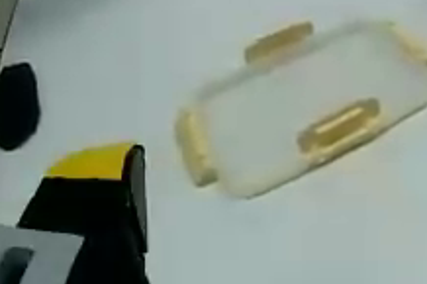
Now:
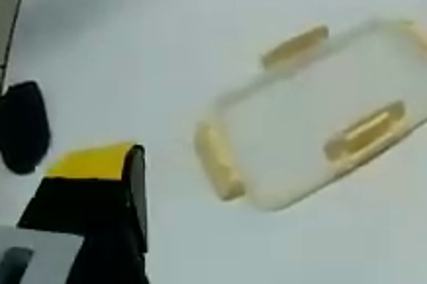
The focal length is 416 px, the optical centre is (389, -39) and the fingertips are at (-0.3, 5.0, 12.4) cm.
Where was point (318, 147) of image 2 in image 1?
[292, 140]
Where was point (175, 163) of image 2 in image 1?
[156, 149]
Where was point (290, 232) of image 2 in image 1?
[266, 222]
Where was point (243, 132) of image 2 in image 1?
[222, 122]
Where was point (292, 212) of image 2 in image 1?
[265, 201]
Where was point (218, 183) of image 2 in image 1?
[193, 169]
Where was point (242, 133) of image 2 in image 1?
[220, 124]
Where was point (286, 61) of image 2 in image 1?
[265, 57]
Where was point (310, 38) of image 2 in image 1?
[293, 33]
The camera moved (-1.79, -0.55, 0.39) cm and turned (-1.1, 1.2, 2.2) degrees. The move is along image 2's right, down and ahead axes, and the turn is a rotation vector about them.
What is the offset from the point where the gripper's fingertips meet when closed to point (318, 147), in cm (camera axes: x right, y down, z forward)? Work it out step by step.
In image 1: (292, 140)
Lens distortion: noticeable, but triangulation still works here
With the camera's turn undone = (292, 140) rotated by (1.1, -1.2, -2.2) degrees = (290, 135)
Shift in x = 290 − 318 = -28 px
Pixels from centre = 290 − 389 = -99 px
Depth = (focal length × move right − pixels from centre × move ahead) ÷ shift = (416 × (-1.79) − (-99) × 0.39) ÷ (-28) = (-744.64 − (-38.61)) ÷ (-28) = -706.03 ÷ (-28) = 25.2 cm
Right of the camera ≈ -4.7 cm
Down from the camera ≈ 12.3 cm
Offset = (right, down, depth) − fingertips = (-4.7, 12.3, 25.2) − (-0.3, 5.0, 12.4) = (-4.4, 7.3, 12.8) cm
Would the fingertips close on that exact spot? no
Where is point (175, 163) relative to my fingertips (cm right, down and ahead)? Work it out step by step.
In image 1: (156, 149)
Lens distortion: too large to triangulate
Depth by eye ≈ 24.4 cm
Right of the camera ≈ -15.3 cm
Down from the camera ≈ 14.5 cm
Offset = (right, down, depth) − fingertips = (-15.3, 14.5, 24.4) − (-0.3, 5.0, 12.4) = (-15.0, 9.5, 12.0) cm
Would the fingertips close on that exact spot? no
